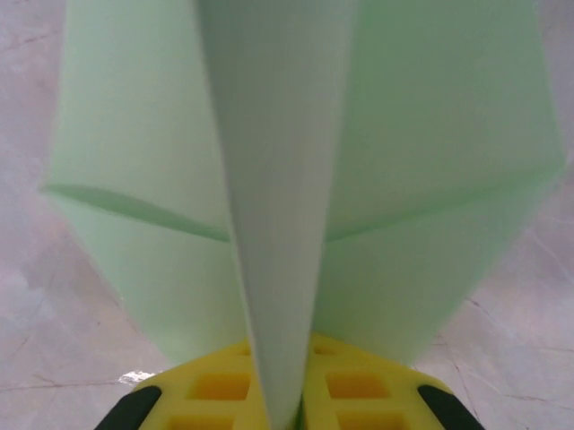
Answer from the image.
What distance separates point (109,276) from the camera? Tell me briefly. Point (109,276) lies at roughly 0.088 m from the camera.
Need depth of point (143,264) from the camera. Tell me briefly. In camera coordinates, point (143,264) has a depth of 0.086 m.
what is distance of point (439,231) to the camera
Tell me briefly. Point (439,231) sits 0.078 m from the camera.
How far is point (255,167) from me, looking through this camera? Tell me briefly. By my estimate, point (255,167) is 0.076 m from the camera.
